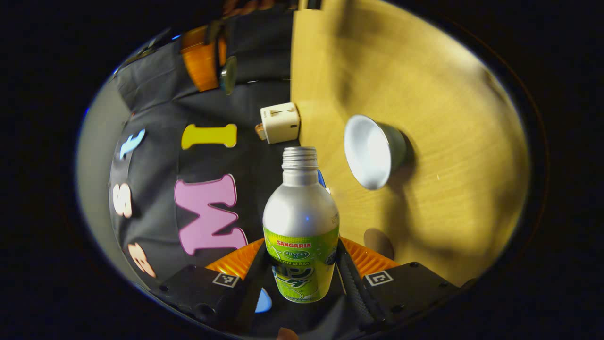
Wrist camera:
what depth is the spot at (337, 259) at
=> 10.3 centimetres, roughly.
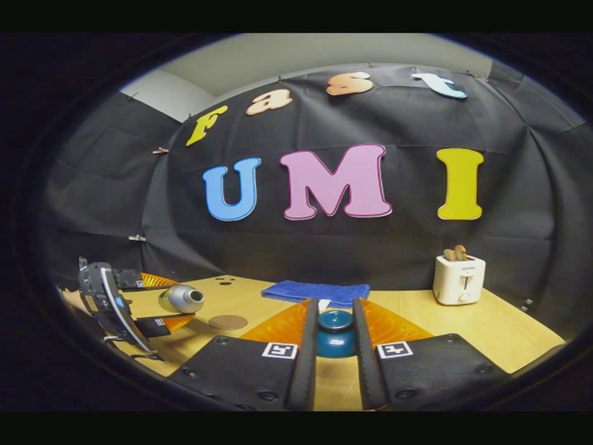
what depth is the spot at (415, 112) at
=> 41.7 centimetres, roughly.
